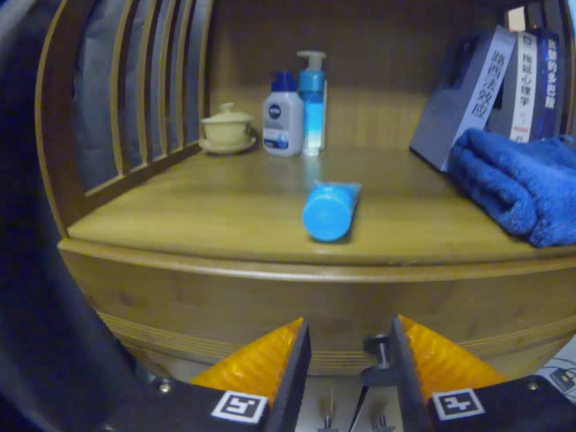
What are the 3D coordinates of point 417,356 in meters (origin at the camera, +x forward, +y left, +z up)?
(0.096, -0.048, -0.066)

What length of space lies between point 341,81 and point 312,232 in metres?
0.382

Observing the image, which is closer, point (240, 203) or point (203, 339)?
point (203, 339)

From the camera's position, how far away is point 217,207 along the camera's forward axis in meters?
0.245

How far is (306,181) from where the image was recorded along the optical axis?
0.302 metres

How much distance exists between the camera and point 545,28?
0.613 ft

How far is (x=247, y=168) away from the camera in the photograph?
35.7 cm

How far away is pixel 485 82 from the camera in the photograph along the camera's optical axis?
25.8cm

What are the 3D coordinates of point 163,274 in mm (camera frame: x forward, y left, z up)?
(179, 85, -43)

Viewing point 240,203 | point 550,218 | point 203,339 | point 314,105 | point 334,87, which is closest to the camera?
point 550,218

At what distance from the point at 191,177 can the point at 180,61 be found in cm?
21.0

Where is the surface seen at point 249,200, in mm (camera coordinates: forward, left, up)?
(256, 35, 15)

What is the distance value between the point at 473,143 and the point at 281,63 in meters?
0.355

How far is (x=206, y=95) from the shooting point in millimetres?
469

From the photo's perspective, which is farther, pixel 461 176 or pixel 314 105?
pixel 314 105

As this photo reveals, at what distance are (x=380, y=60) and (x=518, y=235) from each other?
0.404 metres

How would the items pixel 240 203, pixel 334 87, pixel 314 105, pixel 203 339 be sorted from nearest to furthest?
pixel 203 339 → pixel 240 203 → pixel 314 105 → pixel 334 87

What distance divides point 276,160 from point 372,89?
0.743ft

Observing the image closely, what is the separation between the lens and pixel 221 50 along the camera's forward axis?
43.7 cm

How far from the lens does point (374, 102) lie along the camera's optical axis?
0.447m

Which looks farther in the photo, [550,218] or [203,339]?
[203,339]

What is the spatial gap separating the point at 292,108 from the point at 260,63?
160 millimetres

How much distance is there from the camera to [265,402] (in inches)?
2.75
